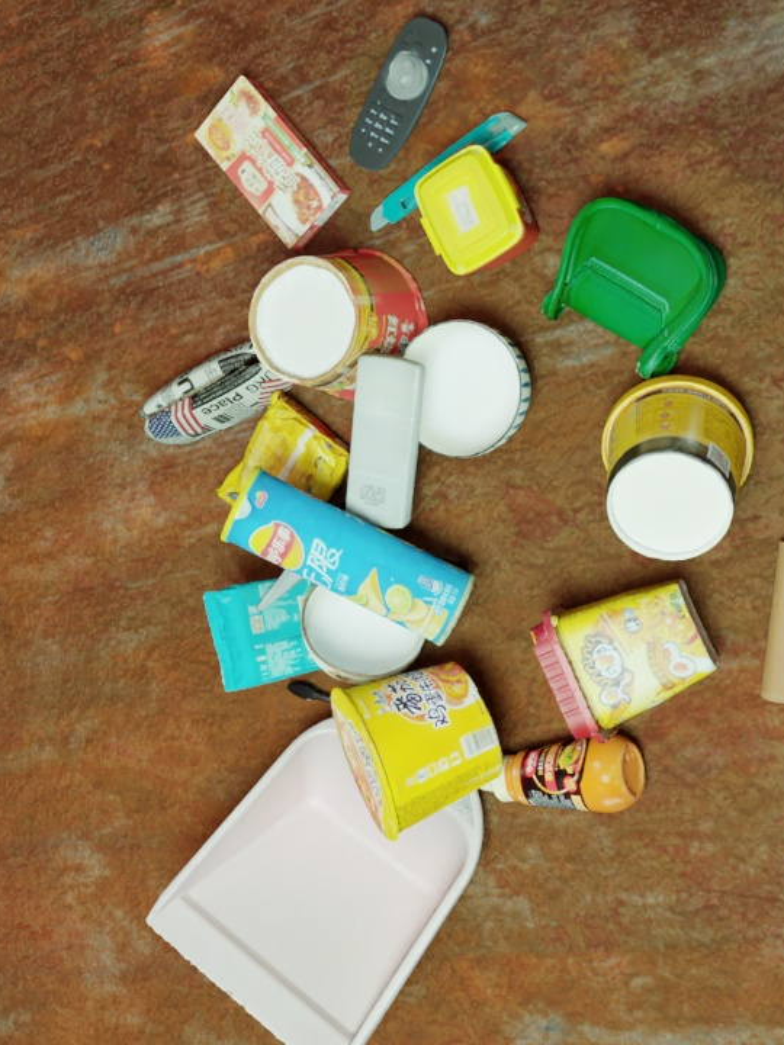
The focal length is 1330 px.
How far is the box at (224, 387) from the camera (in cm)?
126.6
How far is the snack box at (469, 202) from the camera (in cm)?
111.6
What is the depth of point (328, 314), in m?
1.122
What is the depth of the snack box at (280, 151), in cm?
123.3
